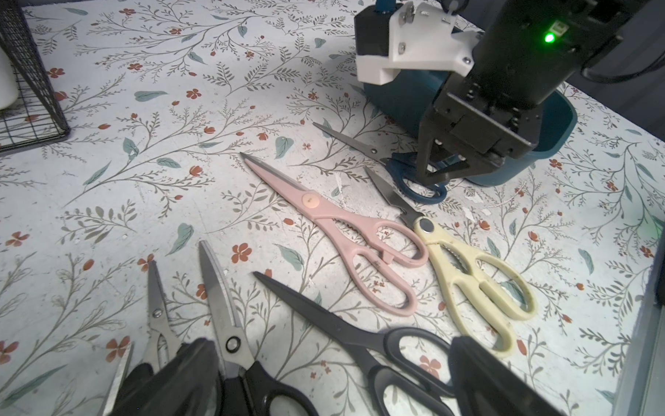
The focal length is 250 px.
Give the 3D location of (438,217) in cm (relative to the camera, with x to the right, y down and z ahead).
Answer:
(11.0, 0.9, 26.0)

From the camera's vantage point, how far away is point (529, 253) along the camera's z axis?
10.09 inches

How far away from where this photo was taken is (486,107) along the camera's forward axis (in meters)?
0.159

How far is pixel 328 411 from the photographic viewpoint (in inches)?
6.36

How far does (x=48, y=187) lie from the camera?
20.3cm

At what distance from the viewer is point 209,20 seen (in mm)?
374

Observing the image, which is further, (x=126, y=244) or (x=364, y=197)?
(x=364, y=197)

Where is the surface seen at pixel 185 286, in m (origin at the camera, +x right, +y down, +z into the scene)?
(-0.110, 0.055, 0.184)

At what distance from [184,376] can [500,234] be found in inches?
11.50

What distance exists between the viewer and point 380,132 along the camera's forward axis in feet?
1.020

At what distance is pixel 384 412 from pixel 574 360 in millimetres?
175

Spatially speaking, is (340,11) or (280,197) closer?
(280,197)

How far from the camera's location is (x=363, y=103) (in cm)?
33.4

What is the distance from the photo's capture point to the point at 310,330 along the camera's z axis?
0.184 metres

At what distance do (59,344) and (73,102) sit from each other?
0.229m

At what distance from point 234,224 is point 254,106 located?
0.151 metres

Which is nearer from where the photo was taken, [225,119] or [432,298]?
[432,298]

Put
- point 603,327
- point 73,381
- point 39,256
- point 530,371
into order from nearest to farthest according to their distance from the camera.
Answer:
point 73,381, point 39,256, point 530,371, point 603,327

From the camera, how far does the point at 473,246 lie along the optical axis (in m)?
0.250

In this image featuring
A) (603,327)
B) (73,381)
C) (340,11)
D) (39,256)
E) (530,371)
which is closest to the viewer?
(73,381)

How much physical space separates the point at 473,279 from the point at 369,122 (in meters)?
0.203

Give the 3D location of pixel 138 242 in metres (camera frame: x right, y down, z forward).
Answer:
(-0.153, 0.026, 0.193)

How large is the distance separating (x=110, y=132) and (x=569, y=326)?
18.27 inches
